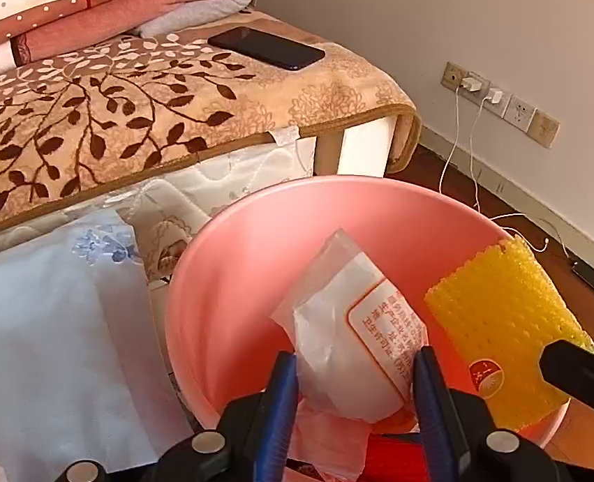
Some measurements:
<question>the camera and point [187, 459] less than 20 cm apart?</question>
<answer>yes</answer>
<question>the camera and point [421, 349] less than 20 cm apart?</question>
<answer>yes</answer>
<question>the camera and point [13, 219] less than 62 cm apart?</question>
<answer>yes</answer>
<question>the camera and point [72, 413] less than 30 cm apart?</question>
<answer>yes</answer>
